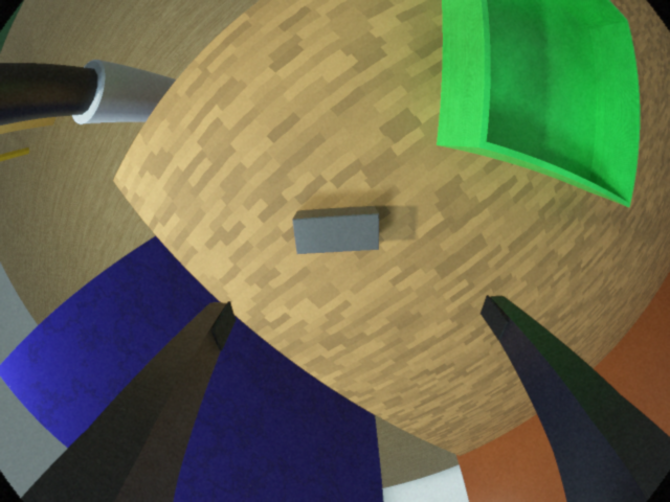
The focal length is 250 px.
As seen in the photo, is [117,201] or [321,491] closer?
[321,491]

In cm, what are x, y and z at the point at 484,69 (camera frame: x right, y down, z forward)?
(10.3, -12.6, 11.8)

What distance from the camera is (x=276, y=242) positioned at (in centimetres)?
26.0

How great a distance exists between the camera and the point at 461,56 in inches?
5.66

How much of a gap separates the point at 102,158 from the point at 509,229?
172.4 centimetres

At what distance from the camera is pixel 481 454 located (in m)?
0.521

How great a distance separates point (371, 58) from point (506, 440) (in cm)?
99.9

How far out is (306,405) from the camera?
71.3 centimetres

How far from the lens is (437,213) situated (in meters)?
0.245

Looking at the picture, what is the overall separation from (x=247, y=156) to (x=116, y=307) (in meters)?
0.496

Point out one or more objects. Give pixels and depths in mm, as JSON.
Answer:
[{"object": "block", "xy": [336, 229], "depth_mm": 220}]

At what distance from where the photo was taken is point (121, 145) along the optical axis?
0.878m

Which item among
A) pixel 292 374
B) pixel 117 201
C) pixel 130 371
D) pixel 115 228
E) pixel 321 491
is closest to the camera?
pixel 130 371

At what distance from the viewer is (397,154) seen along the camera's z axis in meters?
0.222

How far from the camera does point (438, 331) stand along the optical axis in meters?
0.310

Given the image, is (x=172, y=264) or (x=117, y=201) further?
(x=117, y=201)

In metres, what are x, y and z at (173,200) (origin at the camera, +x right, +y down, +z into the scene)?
(-0.185, -0.058, 0.239)

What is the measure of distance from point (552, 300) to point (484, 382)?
0.655ft
